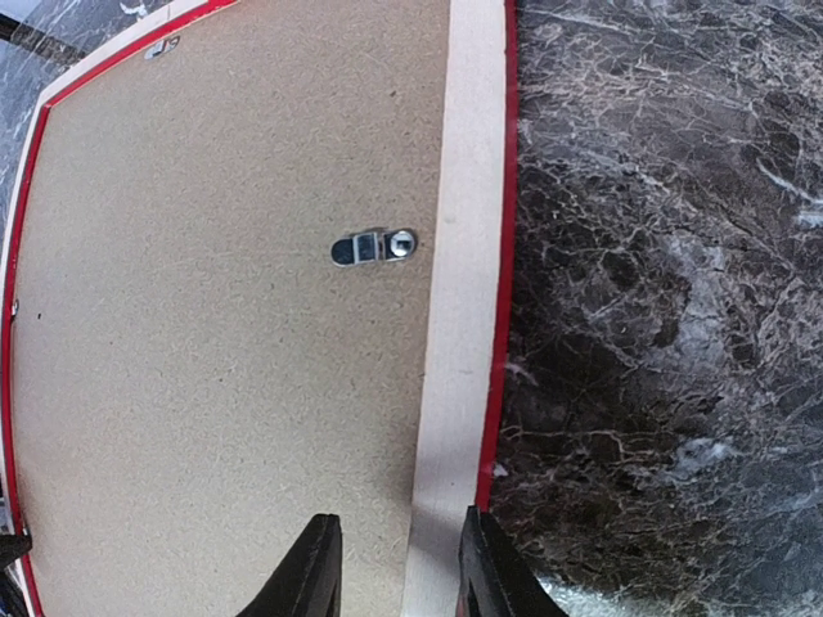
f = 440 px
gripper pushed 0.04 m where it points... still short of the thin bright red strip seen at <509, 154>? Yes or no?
yes
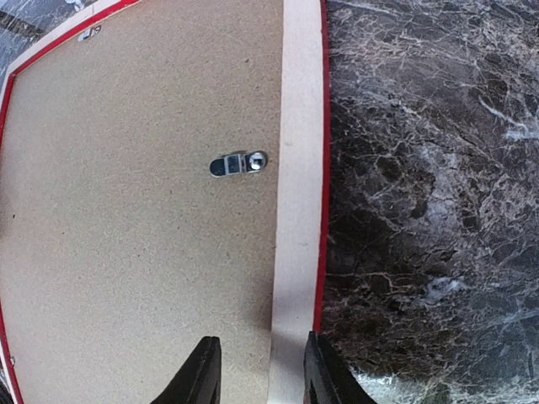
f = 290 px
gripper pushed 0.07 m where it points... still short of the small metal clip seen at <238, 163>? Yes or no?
no
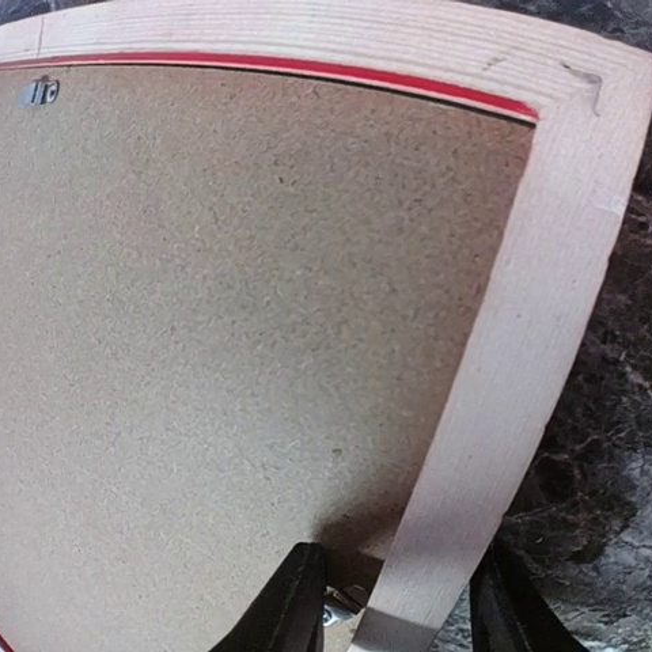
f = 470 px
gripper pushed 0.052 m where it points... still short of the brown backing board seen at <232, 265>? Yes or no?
no
